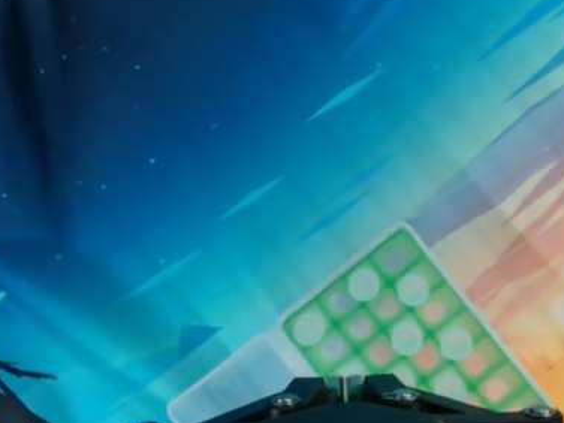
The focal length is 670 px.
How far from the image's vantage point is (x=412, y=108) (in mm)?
474

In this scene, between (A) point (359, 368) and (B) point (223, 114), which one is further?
(B) point (223, 114)

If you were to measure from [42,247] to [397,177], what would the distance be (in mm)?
260

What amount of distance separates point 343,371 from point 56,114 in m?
0.300

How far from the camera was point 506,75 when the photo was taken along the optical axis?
0.462 m

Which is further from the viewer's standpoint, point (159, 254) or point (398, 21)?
point (159, 254)

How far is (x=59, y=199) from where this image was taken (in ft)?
1.690

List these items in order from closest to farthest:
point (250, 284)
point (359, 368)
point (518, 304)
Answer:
point (359, 368)
point (518, 304)
point (250, 284)

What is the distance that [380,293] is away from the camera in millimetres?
346

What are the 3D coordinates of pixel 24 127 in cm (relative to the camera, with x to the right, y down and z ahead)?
(-18.1, -5.9, 50.0)

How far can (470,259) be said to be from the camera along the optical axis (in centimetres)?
46.9

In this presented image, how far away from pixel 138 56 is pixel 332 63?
0.468 ft

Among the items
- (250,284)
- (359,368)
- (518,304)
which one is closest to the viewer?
(359,368)

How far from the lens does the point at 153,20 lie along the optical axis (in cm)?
50.5

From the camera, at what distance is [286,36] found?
0.488m

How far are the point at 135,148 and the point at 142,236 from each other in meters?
0.065

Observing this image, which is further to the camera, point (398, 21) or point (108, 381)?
point (108, 381)

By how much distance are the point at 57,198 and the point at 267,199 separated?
153 mm

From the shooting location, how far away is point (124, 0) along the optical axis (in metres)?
0.508

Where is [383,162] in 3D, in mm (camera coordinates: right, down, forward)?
(73, -35, 479)

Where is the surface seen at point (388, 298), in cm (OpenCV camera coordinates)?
(5.5, 4.5, 34.5)

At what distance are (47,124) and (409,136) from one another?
0.867 ft

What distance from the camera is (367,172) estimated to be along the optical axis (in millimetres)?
481
